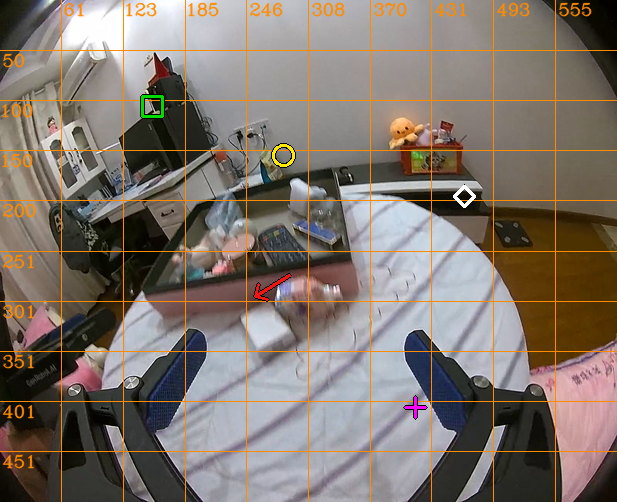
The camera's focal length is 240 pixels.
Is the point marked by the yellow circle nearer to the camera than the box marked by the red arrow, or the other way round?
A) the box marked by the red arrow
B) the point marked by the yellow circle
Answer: A)
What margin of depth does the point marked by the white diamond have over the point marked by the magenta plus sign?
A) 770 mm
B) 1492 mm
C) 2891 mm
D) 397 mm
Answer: A)
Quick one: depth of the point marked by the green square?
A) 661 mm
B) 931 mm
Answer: B)
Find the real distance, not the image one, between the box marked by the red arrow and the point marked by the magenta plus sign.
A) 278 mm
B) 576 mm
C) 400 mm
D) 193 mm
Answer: D)
